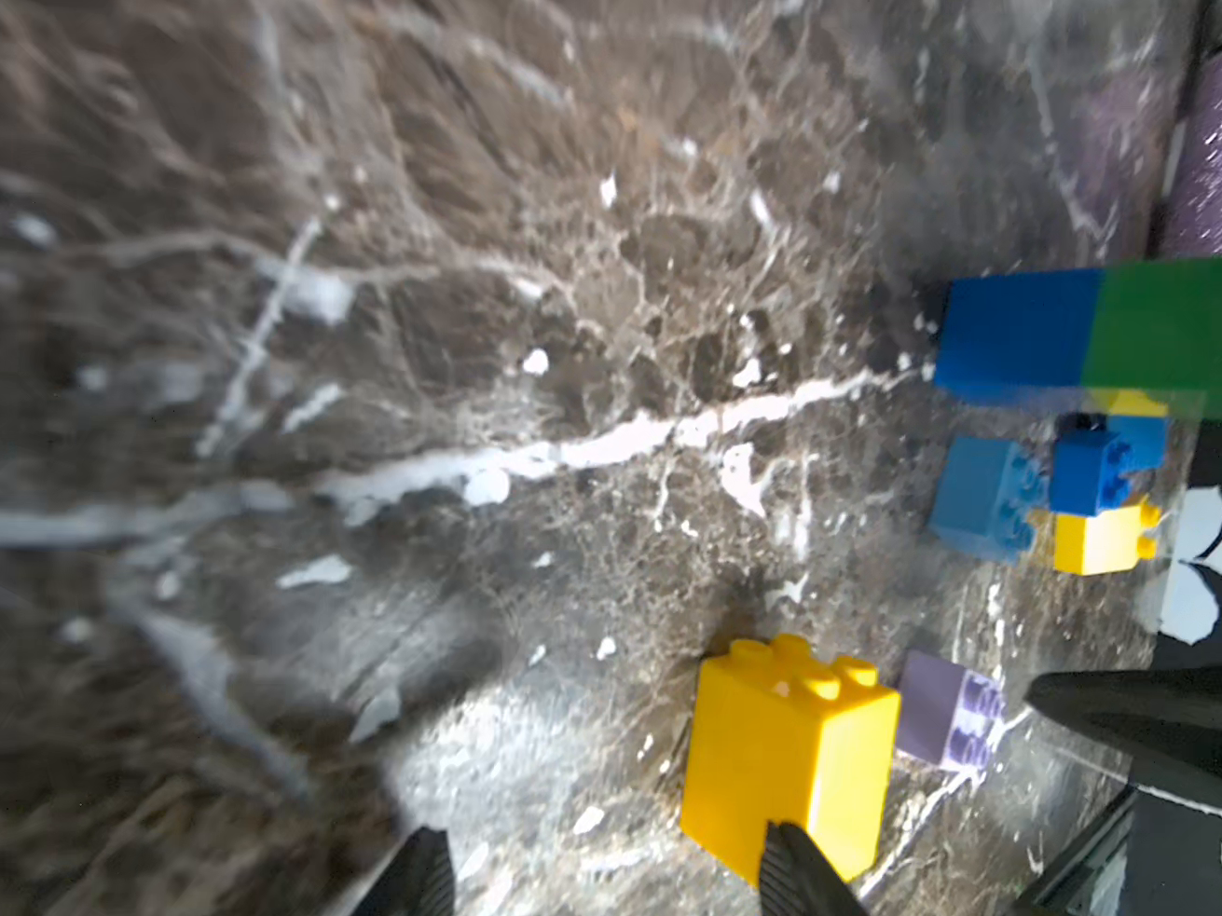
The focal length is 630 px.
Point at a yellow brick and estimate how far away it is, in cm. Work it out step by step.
Position in the image: (790, 751)
Edge pixels: (690, 748), (887, 777)
Size in the image = √((887 - 690)² + (777 - 748)²) = 199 px
Actual size ≈ 4.3 cm
Depth = focal length × actual size / size in the image = 630 × 4.3 / 199 = 13.6 cm
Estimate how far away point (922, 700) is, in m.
0.210
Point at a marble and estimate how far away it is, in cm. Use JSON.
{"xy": [330, 332], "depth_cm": 8.3}
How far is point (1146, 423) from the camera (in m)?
0.299
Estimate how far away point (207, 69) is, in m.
0.070
